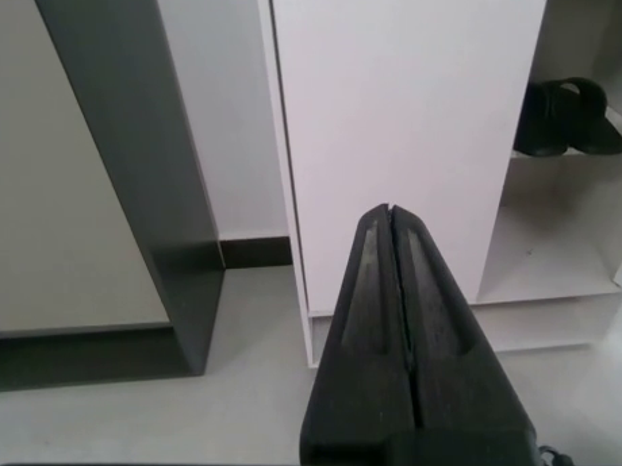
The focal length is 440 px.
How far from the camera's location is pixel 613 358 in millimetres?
682

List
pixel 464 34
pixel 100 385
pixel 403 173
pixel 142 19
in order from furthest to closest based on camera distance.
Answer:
1. pixel 100 385
2. pixel 142 19
3. pixel 403 173
4. pixel 464 34

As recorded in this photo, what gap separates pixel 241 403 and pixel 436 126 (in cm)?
50.4

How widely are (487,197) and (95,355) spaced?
0.652m

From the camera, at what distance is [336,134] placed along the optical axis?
458 millimetres

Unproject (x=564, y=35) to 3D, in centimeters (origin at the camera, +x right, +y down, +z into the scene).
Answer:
(39.5, -30.8, 64.6)

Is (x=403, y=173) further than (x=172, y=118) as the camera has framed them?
No

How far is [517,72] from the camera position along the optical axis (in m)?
0.412

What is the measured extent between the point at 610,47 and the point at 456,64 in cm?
39.9

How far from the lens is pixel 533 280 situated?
2.120ft

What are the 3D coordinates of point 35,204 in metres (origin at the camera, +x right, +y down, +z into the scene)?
(-0.301, -0.031, 0.515)

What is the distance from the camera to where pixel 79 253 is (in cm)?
55.9

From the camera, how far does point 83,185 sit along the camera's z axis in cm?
50.1

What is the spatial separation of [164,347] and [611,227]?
73.4 cm

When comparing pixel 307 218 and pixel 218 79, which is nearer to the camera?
pixel 307 218

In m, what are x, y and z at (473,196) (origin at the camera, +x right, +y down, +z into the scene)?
(0.193, -0.043, 0.500)

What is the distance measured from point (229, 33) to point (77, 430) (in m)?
0.628

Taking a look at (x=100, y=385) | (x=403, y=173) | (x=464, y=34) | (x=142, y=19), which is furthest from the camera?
(x=100, y=385)

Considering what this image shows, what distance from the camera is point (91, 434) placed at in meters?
0.672

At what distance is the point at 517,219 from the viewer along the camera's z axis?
0.748 meters

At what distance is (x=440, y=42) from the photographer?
39.8cm

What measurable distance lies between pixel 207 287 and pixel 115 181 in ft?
1.100
